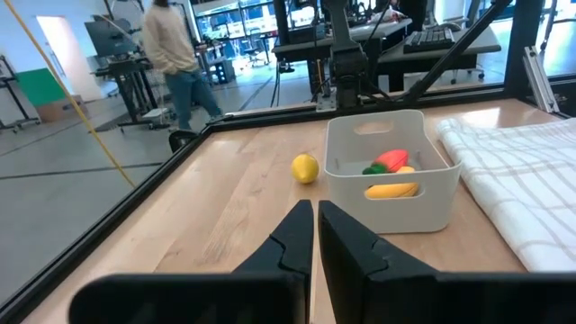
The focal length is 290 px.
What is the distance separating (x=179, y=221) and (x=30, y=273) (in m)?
2.021

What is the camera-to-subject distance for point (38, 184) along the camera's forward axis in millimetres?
3026

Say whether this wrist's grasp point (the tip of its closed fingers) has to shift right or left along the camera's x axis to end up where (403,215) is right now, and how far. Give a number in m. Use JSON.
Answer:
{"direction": "right", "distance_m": 0.109}

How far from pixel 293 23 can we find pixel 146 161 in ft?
8.389

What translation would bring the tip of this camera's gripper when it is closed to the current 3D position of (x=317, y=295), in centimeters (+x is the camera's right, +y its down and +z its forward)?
(1.5, 10.3, 16.1)

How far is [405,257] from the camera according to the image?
0.210 ft

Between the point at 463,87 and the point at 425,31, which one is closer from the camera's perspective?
the point at 463,87

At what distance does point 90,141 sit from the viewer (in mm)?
4152

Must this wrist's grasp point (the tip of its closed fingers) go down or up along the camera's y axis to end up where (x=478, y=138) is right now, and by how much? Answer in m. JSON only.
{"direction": "up", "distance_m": 0.062}

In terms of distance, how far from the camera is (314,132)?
64.8 cm

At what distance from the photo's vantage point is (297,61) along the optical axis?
116.4 centimetres

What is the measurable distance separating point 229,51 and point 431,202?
518.4 cm

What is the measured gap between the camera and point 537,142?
424mm

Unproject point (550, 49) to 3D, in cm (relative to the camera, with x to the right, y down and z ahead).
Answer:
(333.7, -147.7, 370.3)

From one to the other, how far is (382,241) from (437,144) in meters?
0.493

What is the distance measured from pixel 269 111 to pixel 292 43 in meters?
0.495

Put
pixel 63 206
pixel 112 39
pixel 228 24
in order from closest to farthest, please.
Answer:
pixel 63 206 → pixel 112 39 → pixel 228 24

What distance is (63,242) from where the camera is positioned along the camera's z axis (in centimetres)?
198.0

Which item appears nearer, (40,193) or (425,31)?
(425,31)

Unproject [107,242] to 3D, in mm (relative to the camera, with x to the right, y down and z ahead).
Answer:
(-254, 108, 402)

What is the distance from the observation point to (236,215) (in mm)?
410

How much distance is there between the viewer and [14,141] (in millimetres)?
4798

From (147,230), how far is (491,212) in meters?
0.433

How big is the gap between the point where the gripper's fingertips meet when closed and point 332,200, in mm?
216

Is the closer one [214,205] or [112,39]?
[214,205]

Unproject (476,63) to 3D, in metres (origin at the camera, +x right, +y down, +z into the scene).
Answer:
(0.579, -0.316, 0.896)

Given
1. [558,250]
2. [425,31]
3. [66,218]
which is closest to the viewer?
[558,250]
